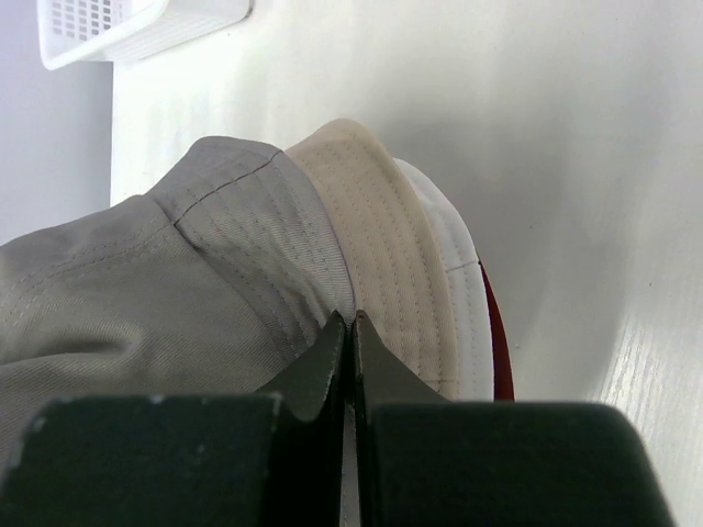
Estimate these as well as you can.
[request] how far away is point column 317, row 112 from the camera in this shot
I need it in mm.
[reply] 381
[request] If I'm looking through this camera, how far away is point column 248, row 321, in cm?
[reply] 14.7
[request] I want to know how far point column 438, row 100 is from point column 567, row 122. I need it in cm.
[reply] 9.1
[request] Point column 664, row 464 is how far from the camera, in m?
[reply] 0.232
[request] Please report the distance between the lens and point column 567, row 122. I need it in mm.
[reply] 252
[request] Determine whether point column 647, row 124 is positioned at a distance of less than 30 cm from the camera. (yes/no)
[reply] yes
